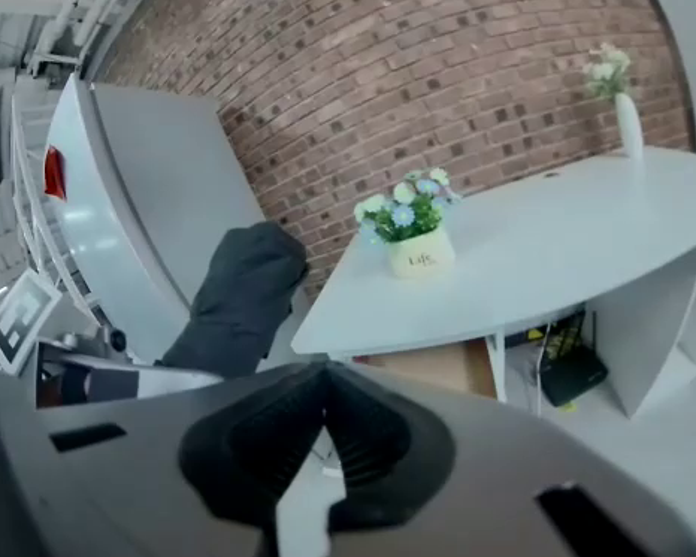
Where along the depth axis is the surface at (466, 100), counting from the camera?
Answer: The depth is 578 mm.
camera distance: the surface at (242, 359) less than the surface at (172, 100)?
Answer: Yep.
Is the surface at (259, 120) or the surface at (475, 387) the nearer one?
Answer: the surface at (475, 387)
